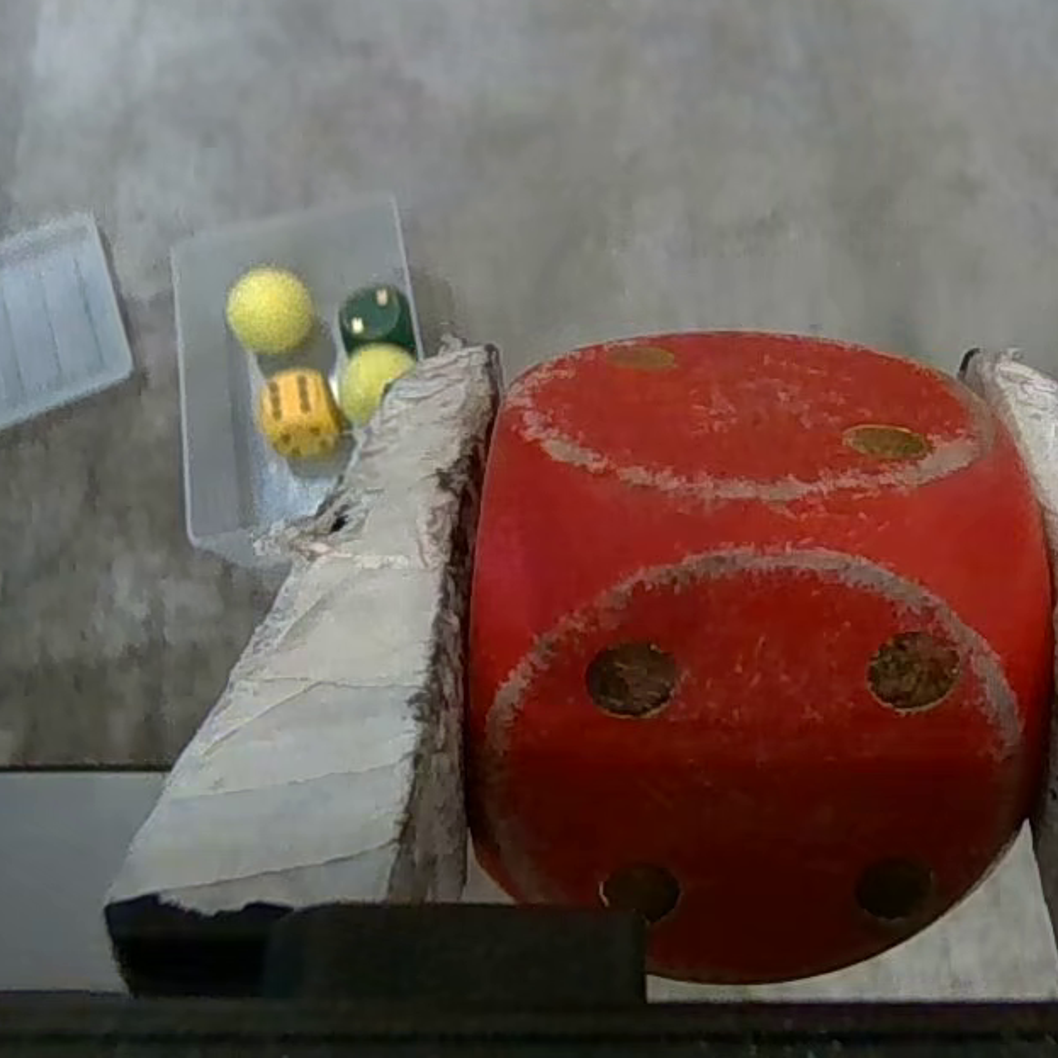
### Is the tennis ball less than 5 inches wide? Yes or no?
Yes.

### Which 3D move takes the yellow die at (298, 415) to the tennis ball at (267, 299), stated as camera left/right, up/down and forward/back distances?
Left 1.4 inches, up 3.6 inches, forward 1.6 inches.

